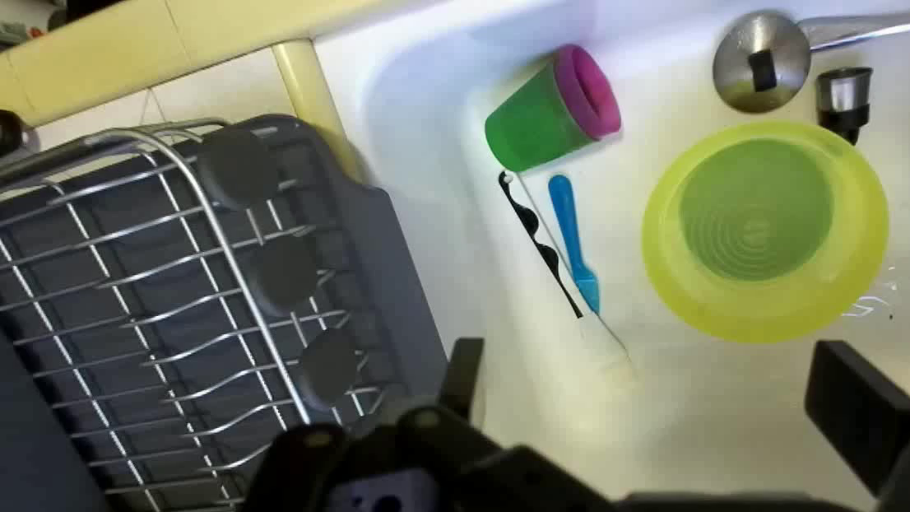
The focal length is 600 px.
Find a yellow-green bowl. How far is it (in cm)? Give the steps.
Position in the image: (760, 309)
Edges: (764, 122), (764, 342)
Size in pixels = 342 - 122 = 220 px
Actual size ≈ 18.2 cm
Depth = focal length · actual size / size in pixels = 600 · 18.2 / 220 = 49.6 cm
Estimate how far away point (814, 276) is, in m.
0.505
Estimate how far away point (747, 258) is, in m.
0.518
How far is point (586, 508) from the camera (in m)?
0.084
